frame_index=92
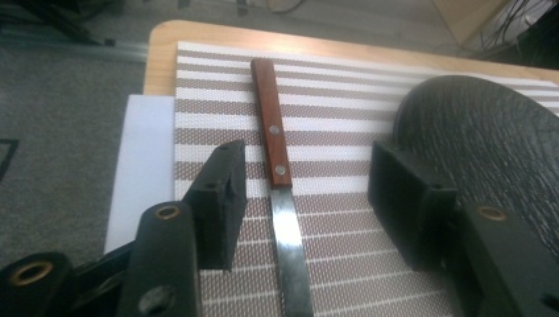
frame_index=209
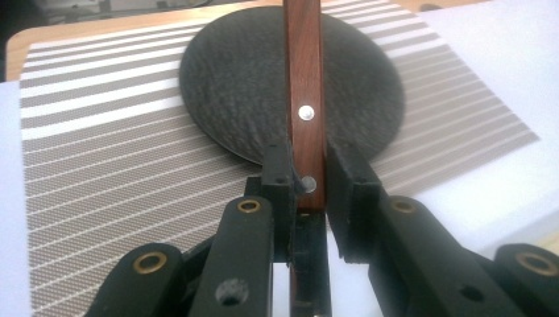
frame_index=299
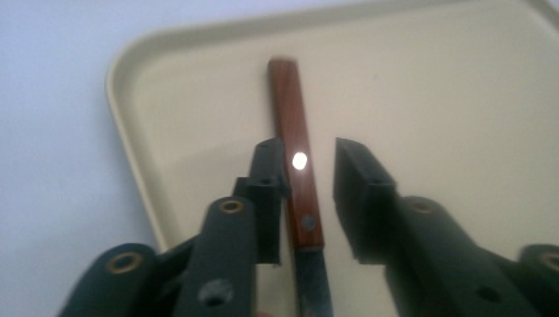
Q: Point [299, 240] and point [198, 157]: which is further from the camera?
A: point [198, 157]
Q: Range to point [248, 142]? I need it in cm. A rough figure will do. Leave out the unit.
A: 14
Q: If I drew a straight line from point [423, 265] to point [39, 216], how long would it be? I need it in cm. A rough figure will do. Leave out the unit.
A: 13
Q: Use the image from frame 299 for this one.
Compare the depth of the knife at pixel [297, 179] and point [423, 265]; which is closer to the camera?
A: point [423, 265]
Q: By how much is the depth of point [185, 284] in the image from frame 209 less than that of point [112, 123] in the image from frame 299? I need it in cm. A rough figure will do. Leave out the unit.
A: 7
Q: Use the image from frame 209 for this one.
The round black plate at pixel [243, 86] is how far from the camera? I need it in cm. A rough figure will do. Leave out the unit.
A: 27
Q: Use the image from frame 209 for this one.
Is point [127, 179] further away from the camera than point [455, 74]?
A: No
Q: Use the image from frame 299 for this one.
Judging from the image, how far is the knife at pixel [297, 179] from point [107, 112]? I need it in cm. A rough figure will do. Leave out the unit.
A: 9
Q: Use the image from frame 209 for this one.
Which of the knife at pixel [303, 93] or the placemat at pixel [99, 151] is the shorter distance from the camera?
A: knife
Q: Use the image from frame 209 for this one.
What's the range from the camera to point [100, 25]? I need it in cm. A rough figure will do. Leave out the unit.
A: 32
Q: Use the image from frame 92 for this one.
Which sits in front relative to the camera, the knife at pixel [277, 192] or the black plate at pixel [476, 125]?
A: knife
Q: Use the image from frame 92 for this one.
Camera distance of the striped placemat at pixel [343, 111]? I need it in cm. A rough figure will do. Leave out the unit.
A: 21
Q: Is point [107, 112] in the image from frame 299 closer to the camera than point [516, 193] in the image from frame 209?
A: Yes
